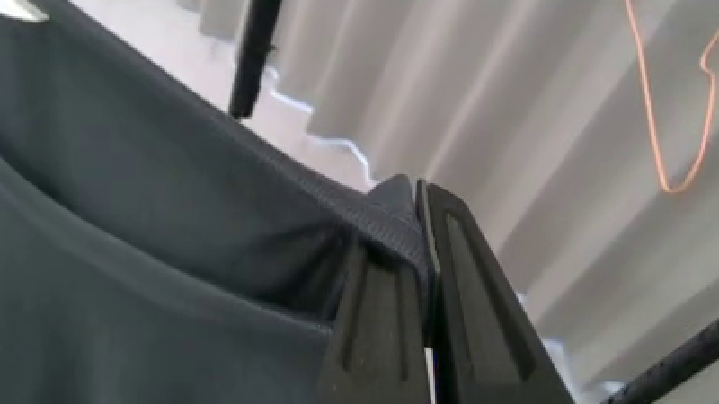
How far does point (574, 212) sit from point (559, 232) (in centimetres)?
6.7

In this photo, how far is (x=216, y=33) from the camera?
6.169ft

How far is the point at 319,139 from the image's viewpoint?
172.7cm

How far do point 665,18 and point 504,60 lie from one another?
33.0cm

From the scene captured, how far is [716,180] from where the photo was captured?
3.476 feet

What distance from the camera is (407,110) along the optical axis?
1524 millimetres

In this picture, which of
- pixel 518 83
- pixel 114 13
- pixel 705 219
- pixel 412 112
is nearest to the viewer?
pixel 705 219

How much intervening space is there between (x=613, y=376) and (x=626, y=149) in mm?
542

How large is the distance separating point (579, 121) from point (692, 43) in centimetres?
25.5

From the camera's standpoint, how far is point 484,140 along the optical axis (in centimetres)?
139.7

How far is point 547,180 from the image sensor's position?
51.54 inches

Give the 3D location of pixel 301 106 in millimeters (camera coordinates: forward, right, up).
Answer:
(1787, -179, 289)

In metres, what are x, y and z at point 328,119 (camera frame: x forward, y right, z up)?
(1.691, -0.092, 0.238)

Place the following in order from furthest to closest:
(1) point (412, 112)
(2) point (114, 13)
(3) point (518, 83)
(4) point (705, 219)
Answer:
1. (2) point (114, 13)
2. (1) point (412, 112)
3. (3) point (518, 83)
4. (4) point (705, 219)

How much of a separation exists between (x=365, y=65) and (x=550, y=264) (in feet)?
2.32

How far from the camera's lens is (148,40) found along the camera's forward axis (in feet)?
5.83

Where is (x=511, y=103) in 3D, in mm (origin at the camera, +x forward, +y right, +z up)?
(1320, 342, 223)

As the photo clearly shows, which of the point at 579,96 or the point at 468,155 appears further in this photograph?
the point at 468,155

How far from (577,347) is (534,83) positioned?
64.7 cm

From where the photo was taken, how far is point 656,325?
121.4cm

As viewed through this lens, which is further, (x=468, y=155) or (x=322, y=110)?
(x=322, y=110)

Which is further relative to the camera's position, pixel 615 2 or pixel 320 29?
pixel 320 29

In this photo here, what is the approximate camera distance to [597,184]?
1247mm
